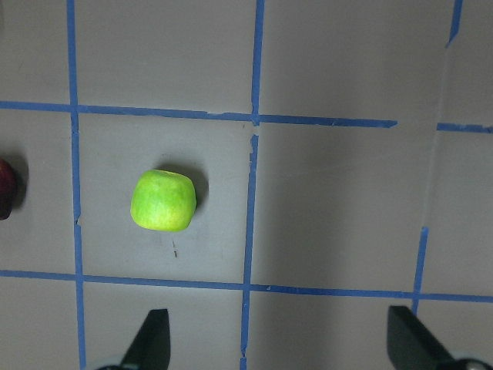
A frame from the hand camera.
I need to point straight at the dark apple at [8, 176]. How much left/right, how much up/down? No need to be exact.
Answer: 327 mm left and 35 mm up, roughly.
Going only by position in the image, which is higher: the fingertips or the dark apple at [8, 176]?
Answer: In the image, the dark apple at [8, 176] appears higher than the fingertips.
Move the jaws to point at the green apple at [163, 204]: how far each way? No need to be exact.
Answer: 114 mm left and 6 mm up should do it.
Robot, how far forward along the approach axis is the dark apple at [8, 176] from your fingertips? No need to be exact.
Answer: Still 306 mm.
